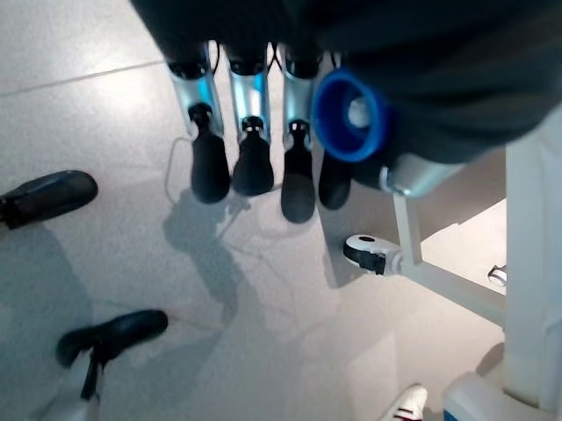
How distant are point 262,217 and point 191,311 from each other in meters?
0.274

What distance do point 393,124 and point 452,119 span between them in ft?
0.050

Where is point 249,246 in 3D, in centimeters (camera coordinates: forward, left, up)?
(67.0, 8.8, -5.6)

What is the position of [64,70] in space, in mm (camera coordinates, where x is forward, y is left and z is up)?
(462, 372, 258)

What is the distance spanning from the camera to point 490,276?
46.38 inches

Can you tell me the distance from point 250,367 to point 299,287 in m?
0.251

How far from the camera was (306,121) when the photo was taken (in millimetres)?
119

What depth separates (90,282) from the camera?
1.780 ft

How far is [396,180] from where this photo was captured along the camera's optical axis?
0.287ft

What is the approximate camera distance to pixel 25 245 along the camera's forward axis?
48.7 cm

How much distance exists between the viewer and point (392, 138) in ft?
0.252

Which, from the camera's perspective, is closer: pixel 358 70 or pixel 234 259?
pixel 358 70

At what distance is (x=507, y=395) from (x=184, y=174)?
0.625 meters

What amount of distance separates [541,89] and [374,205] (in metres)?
0.787

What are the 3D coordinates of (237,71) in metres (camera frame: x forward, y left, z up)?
(0.111, 0.019, 0.061)

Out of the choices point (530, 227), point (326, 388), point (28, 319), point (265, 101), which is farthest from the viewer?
point (326, 388)

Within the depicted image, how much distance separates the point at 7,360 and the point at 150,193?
0.411 metres

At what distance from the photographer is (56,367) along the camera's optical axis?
1.797 ft

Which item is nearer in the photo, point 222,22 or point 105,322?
point 222,22

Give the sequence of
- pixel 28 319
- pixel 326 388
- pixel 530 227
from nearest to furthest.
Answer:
1. pixel 530 227
2. pixel 28 319
3. pixel 326 388

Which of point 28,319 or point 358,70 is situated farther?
point 28,319

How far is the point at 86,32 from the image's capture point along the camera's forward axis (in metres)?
0.465

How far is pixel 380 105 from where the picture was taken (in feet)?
0.226
